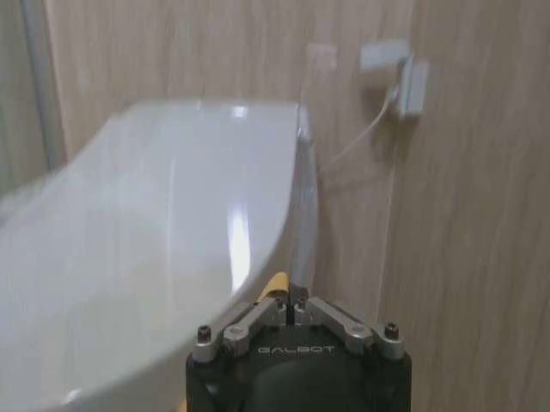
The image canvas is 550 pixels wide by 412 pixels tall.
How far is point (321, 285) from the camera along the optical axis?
0.787 m

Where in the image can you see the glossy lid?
(172,224)

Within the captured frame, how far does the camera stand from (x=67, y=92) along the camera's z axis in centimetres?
79.5

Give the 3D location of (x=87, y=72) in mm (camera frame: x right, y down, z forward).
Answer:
(-540, -285, 779)

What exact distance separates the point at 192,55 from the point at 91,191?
456 mm

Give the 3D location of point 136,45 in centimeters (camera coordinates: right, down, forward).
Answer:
(-38.9, -33.2, 75.7)

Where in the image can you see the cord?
[278, 282]

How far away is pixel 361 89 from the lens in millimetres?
711

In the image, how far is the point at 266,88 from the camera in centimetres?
74.5

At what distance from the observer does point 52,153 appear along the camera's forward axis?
2.712 ft

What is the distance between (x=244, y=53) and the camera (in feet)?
2.411

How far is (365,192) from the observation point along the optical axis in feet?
2.431

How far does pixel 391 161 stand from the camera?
719 millimetres

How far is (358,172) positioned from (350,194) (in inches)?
1.97

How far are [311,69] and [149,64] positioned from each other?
1.468 ft

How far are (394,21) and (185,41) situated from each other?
0.539 m
